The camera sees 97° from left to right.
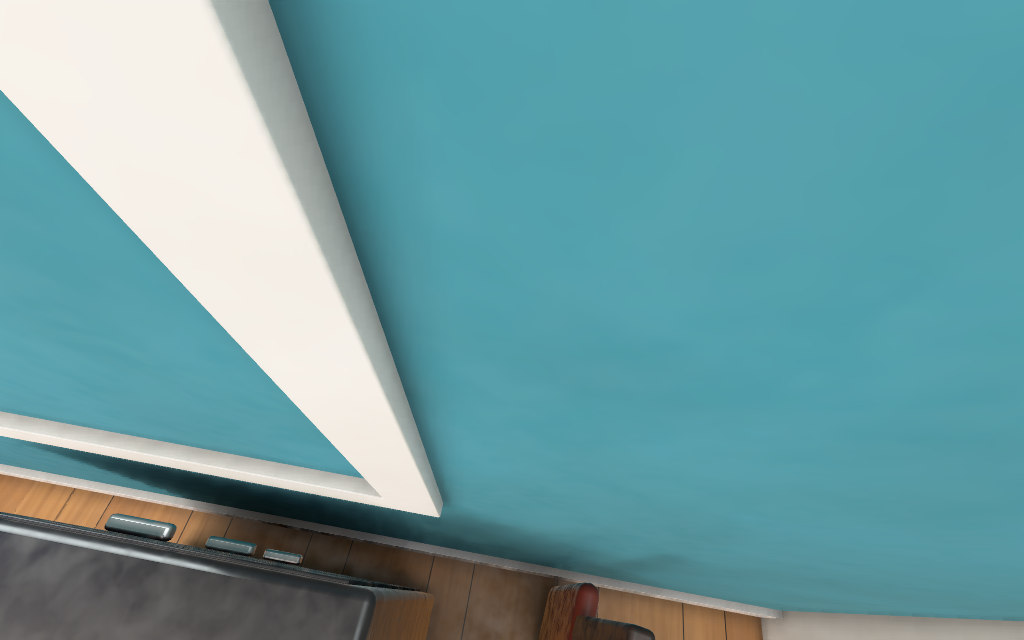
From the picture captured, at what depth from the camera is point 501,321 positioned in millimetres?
209

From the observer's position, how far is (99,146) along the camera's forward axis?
126mm

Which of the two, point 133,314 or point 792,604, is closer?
point 133,314

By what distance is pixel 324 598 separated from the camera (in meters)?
0.557

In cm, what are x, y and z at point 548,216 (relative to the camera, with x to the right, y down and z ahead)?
(1.2, -3.4, 14.9)

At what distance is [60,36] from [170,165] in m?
0.034

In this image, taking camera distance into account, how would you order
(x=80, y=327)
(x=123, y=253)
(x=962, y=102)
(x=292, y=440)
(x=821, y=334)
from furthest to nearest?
(x=292, y=440)
(x=80, y=327)
(x=123, y=253)
(x=821, y=334)
(x=962, y=102)

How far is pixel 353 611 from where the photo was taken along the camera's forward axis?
0.552 meters

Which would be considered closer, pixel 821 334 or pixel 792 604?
pixel 821 334

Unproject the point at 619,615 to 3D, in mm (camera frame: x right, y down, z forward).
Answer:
(324, 892, 1379)

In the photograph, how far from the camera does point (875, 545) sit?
45.9 centimetres

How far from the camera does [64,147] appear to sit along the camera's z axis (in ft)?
0.422

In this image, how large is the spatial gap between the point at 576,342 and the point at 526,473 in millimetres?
265

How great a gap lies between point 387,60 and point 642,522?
568 millimetres

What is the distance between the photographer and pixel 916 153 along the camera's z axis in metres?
0.111

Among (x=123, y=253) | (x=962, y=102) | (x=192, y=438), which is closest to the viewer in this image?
(x=962, y=102)

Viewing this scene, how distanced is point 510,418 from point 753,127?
242 millimetres

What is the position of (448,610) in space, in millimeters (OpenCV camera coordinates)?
(-189, 862, 1356)

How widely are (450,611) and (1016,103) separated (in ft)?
5.182

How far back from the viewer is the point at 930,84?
0.098 metres

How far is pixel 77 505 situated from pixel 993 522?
208.5 cm

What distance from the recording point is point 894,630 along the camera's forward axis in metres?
0.951

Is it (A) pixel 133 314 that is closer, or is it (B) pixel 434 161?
(B) pixel 434 161
